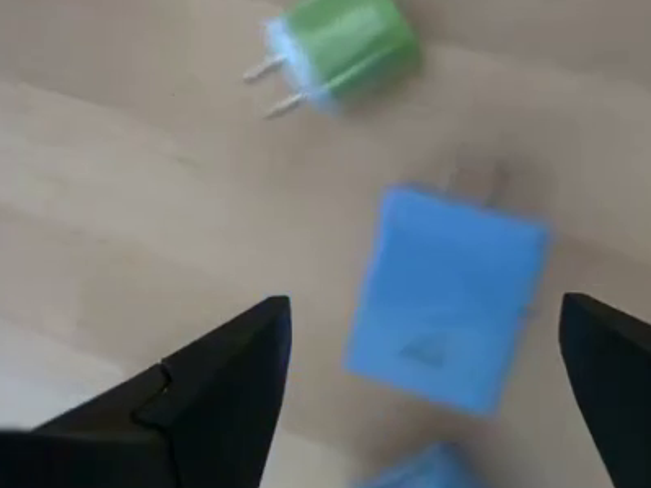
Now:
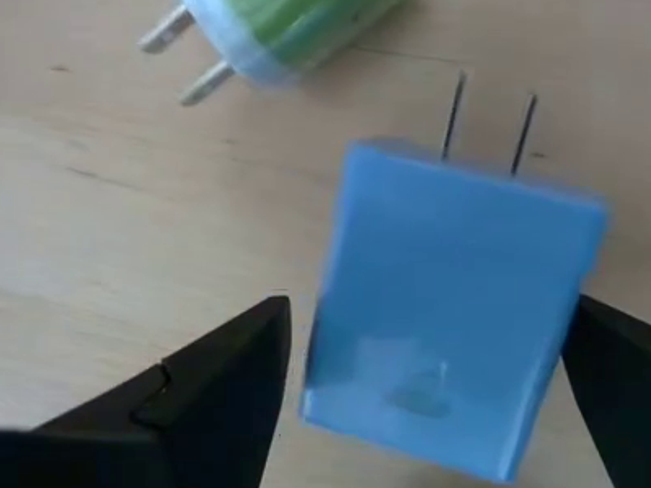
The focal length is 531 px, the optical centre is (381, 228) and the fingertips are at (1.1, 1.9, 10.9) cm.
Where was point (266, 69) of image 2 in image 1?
[325, 101]
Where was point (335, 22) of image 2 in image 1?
[370, 75]
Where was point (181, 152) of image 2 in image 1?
[259, 152]
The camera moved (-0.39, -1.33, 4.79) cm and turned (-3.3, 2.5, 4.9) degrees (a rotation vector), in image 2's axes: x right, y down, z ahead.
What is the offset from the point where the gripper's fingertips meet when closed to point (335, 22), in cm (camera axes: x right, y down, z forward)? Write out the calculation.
Match in image 1: (370, 75)
Lens distortion: small
Corrected for the turn = (370, 75) rotated by (3.3, -2.5, -4.9) degrees = (332, 43)
Shift in y = 43 - 22 = 21 px
Pixels from centre = 43 - 228 = -185 px
Depth = (focal length * move down - pixels from centre * move ahead) / shift = (531 * (-1.33) - (-185) * 4.79) / 21 = (-706.23 - (-886.15)) / 21 = 179.92 / 21 = 8.6 cm
Right of the camera = (x - centre x) * depth / focal length = (335 - 381) * 8.6 / 531 = -0.7 cm
Down from the camera = (y - centre y) * depth / focal length = (22 - 228) * 8.6 / 531 = -3.3 cm
Offset = (right, down, depth) - fingertips = (-0.7, -3.3, 8.6) - (1.1, 1.9, 10.9) = (-1.8, -5.2, -2.3) cm
Would closing now pinch that exact spot? no
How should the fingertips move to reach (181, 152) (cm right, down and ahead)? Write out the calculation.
Match in image 1: (259, 152)
Lens distortion: small
Corrected for the turn = (259, 152) rotated by (3.3, -2.5, -4.9) degrees = (226, 131)
Shift in x = 226 - 181 = 45 px
Pixels from centre = 226 - 381 = -155 px
Depth = (focal length * move right - pixels from centre * move ahead) / shift = (531 * (-0.39) - (-155) * 4.79) / 45 = (-207.09 - (-742.45)) / 45 = 535.36 / 45 = 11.9 cm
Right of the camera = (x - centre x) * depth / focal length = (181 - 381) * 11.9 / 531 = -4.5 cm
Down from the camera = (y - centre y) * depth / focal length = (152 - 228) * 11.9 / 531 = -1.7 cm
Offset = (right, down, depth) - fingertips = (-4.5, -1.7, 11.9) - (1.1, 1.9, 10.9) = (-5.6, -3.6, 1.0) cm
Would closing now pinch that exact spot? no
